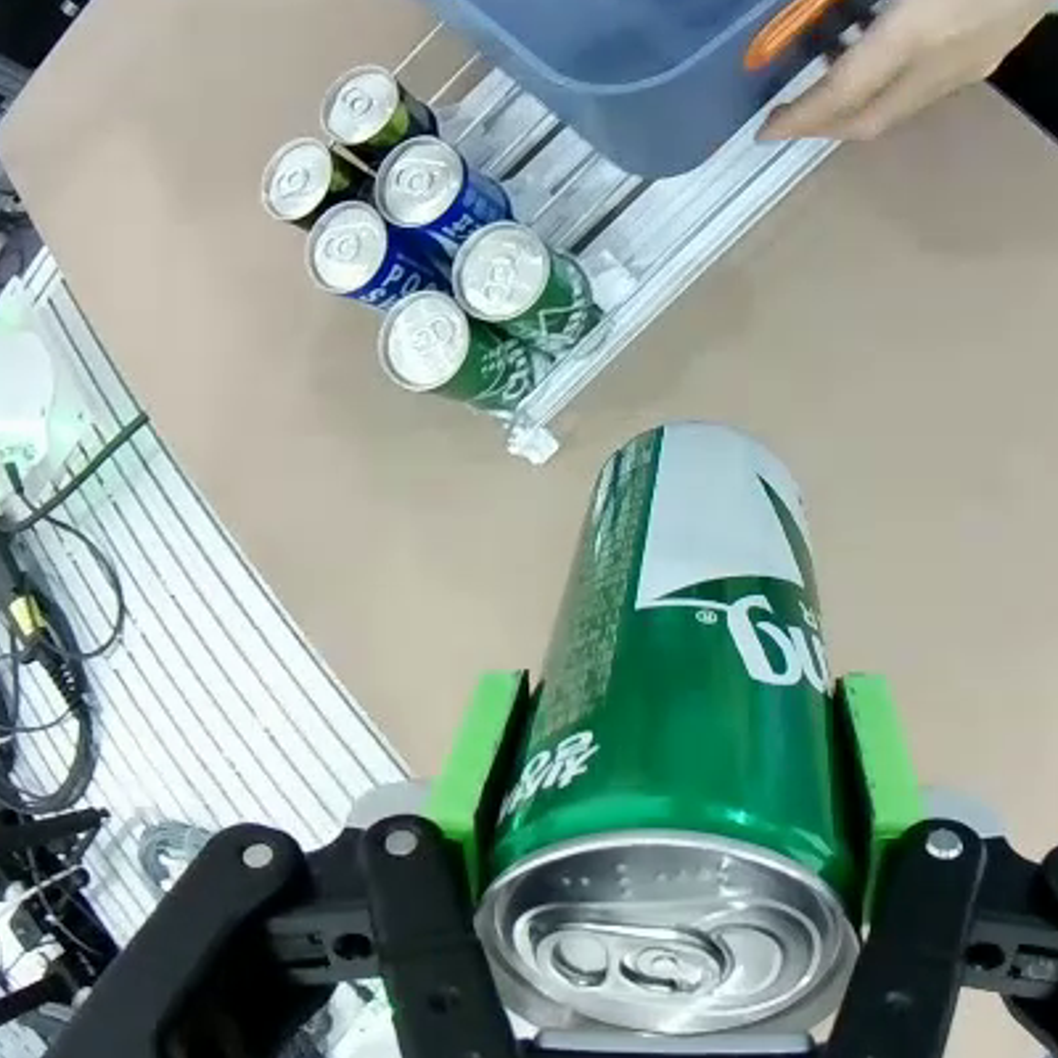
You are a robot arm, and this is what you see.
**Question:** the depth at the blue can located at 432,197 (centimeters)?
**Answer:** 48.2 cm

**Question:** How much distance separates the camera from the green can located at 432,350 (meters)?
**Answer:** 0.475 m

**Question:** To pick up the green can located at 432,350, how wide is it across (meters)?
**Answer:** 0.042 m

